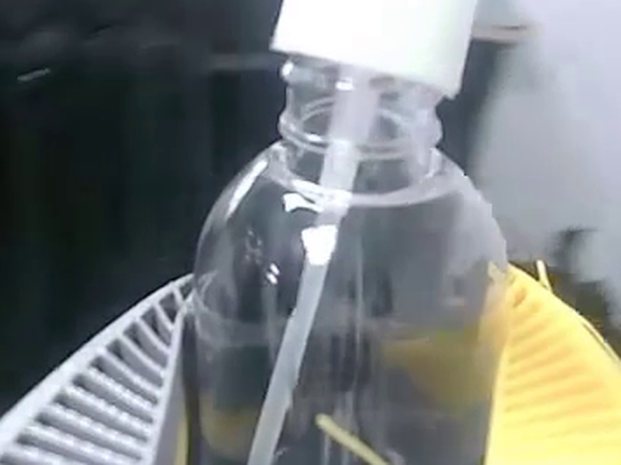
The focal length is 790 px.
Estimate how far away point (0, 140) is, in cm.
56.2
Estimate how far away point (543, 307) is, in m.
0.110
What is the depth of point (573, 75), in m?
1.685
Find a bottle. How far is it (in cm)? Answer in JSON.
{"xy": [409, 331], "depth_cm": 9.4}
